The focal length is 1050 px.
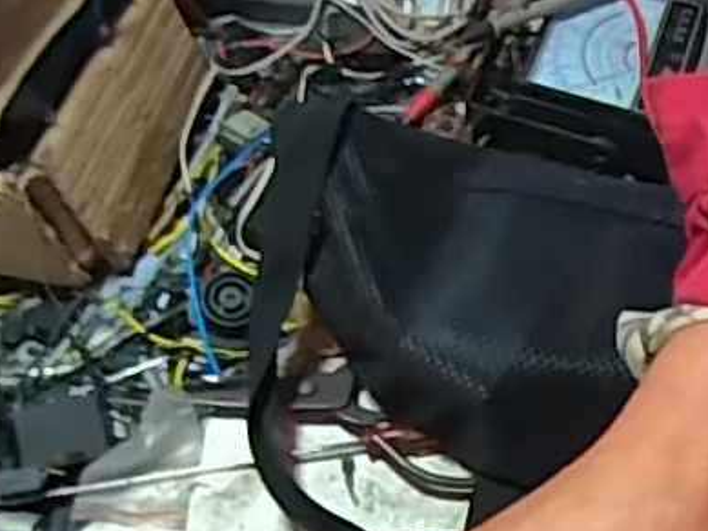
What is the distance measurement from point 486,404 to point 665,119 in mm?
138

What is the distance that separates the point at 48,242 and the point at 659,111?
0.940ft

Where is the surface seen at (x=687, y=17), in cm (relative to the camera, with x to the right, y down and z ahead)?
(19.3, -14.4, 59.3)

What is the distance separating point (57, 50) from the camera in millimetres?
504

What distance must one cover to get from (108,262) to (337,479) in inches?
6.32

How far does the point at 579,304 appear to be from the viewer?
1.486 ft

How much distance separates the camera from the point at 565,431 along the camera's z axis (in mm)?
437

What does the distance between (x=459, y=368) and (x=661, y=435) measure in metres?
0.160

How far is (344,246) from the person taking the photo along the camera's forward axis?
0.456 meters

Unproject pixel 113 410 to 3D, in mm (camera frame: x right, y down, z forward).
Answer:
(-111, 68, 509)

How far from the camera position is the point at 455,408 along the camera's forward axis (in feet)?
1.450

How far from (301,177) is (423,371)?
98 mm

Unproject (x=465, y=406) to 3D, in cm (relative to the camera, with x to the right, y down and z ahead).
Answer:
(4.7, 5.9, 43.7)

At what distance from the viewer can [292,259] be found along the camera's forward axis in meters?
0.469

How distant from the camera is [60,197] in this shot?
49.9 centimetres

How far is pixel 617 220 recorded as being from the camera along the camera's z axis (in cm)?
46.7

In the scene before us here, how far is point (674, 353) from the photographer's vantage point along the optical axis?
0.979ft
